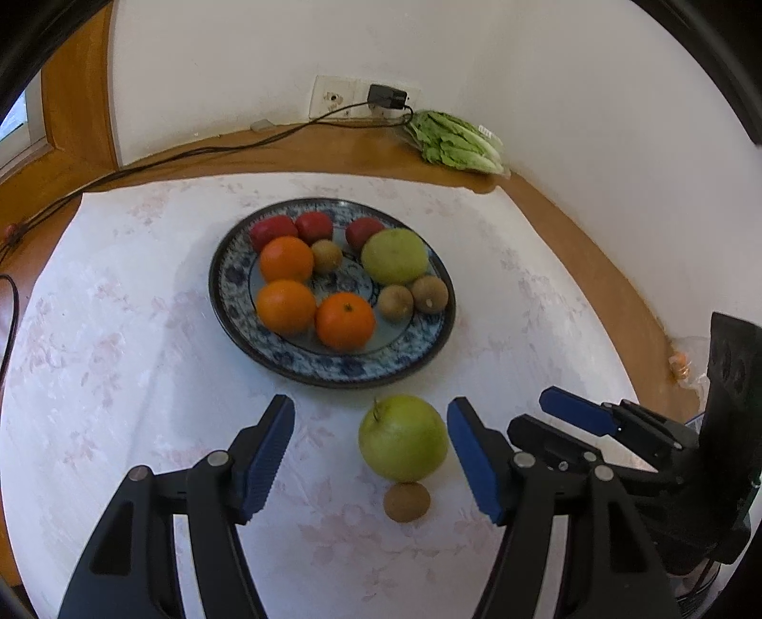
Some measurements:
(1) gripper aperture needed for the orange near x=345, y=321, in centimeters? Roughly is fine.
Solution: ~3 cm
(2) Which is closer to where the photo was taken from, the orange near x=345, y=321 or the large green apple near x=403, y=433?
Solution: the large green apple
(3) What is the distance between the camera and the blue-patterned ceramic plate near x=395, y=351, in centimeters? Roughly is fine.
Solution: ~19 cm
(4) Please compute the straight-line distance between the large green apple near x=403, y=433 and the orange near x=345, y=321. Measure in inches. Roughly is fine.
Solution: ~3 in
